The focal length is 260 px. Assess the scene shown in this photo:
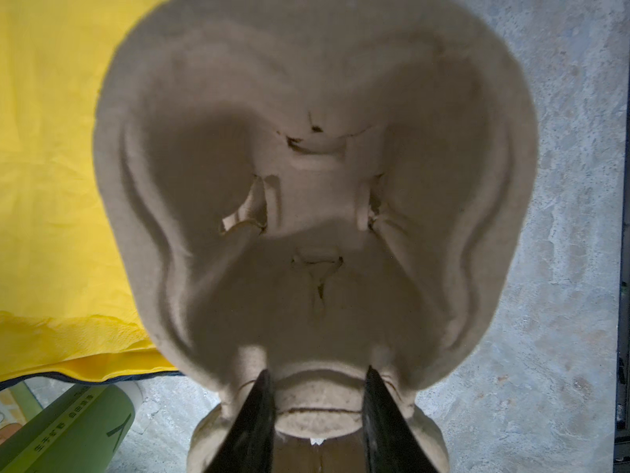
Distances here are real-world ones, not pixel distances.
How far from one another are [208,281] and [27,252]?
185 mm

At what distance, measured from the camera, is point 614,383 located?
0.794 ft

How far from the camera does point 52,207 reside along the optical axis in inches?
6.63

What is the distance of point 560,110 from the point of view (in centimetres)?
17.8

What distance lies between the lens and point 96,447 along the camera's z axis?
0.22 meters

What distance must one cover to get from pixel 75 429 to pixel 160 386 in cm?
7.0

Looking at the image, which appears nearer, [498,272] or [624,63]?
[498,272]

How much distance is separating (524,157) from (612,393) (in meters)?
0.33

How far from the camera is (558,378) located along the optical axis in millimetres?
243

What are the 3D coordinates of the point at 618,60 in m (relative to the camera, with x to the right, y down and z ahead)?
(0.193, -0.105, 0.167)

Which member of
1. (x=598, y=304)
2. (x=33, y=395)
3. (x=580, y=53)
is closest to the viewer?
(x=580, y=53)

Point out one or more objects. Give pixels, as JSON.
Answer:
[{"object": "top carrier", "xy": [310, 164]}]

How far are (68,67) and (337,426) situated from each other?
196mm

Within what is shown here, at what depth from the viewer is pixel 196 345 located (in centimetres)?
8.4

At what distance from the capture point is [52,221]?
17.2 cm

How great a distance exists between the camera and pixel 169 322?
80 millimetres

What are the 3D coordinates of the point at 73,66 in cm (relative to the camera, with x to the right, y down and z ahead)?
(-12.2, -8.0, 13.2)

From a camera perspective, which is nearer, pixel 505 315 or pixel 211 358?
pixel 211 358
